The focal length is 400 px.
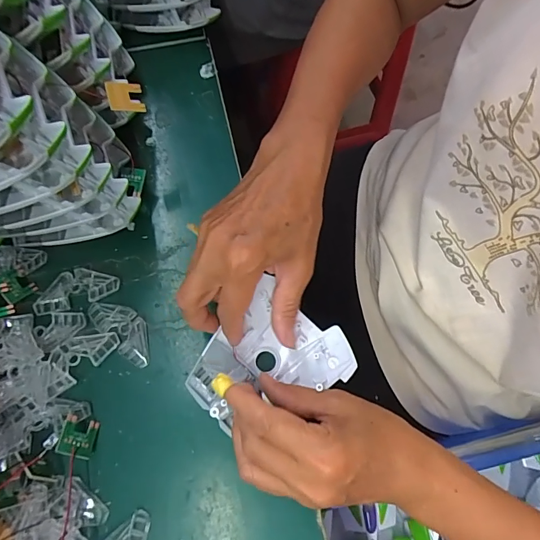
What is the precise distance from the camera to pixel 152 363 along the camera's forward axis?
31.5 cm

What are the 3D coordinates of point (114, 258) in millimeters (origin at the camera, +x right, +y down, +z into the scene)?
(-135, -10, 344)

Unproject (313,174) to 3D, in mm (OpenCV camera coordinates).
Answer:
(29, -64, 265)

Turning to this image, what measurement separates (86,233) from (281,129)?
0.182 meters

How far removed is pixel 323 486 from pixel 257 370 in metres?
0.101

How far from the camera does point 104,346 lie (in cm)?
31.6

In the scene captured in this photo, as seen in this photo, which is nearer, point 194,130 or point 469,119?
point 469,119

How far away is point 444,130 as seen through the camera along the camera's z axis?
12.24 inches

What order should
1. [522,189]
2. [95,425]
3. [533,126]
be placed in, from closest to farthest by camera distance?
1. [533,126]
2. [522,189]
3. [95,425]

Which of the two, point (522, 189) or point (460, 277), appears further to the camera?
point (460, 277)

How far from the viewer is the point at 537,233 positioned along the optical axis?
0.887ft

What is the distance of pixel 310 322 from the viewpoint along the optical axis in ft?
1.010

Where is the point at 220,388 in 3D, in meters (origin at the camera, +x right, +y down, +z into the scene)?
(-0.033, 0.078, 0.261)

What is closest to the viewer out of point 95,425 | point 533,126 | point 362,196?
point 533,126

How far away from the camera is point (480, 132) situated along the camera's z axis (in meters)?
0.267

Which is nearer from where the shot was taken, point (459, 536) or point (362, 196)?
point (459, 536)

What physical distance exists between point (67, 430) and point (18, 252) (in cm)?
15.5

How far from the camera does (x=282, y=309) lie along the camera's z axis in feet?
0.905

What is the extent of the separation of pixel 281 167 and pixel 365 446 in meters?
0.183

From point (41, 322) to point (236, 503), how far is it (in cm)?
20.5

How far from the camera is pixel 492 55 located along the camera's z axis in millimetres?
262

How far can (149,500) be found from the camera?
28.5 cm

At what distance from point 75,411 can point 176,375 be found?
78 mm
